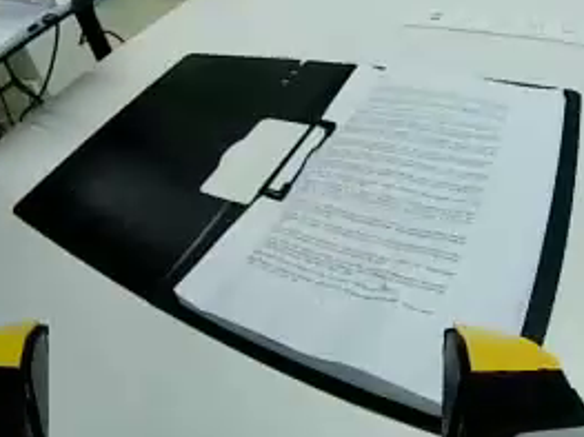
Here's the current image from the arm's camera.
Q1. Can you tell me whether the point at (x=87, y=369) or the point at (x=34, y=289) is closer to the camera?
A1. The point at (x=87, y=369)

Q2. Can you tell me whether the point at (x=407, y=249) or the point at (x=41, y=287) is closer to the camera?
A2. The point at (x=407, y=249)

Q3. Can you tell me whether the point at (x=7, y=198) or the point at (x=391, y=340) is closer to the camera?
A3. The point at (x=391, y=340)

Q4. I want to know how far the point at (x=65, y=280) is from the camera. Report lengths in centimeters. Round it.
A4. 36 cm

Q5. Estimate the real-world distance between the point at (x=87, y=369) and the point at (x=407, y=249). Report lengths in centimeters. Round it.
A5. 23 cm

